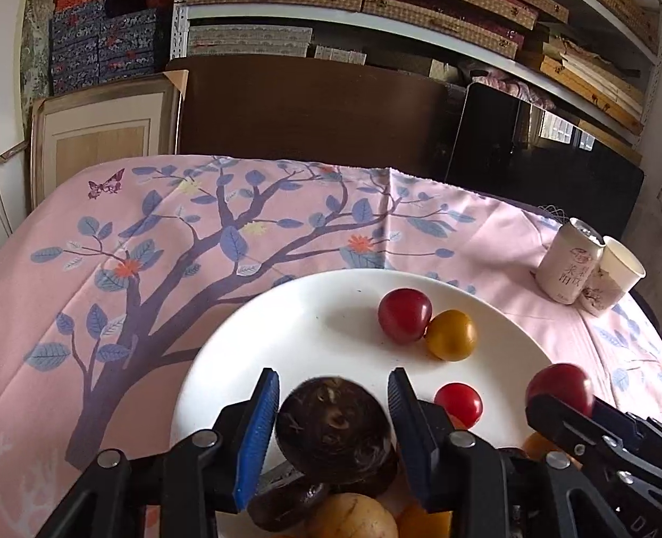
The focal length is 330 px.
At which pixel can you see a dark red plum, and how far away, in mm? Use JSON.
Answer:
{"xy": [560, 386], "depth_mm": 122}

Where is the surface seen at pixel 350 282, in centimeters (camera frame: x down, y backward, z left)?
(1.0, -24.1, -1.4)

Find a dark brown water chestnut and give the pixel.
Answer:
[331, 426]

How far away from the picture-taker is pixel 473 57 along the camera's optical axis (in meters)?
0.838

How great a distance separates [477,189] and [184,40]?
1.077 metres

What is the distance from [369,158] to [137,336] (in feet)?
3.069

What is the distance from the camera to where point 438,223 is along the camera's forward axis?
38.8cm

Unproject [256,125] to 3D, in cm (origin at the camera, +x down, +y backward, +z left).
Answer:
(-44.6, -92.7, 22.8)

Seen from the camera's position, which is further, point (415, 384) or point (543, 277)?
point (543, 277)

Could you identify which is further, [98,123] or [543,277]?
[98,123]

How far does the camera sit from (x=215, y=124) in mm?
907

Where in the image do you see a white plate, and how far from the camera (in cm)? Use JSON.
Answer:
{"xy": [241, 330], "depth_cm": 18.5}

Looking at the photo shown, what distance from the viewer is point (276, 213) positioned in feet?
1.154

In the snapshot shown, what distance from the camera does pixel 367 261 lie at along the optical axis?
0.313 metres

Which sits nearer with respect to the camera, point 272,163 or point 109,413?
point 109,413

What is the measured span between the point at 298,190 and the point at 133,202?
8.00 inches

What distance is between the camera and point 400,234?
1.161 feet

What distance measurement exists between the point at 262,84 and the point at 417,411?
1.014 m

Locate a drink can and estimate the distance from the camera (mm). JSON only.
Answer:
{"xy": [568, 261], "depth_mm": 292}

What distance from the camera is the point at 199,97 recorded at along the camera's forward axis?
0.861 meters

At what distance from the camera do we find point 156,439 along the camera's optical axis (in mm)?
149
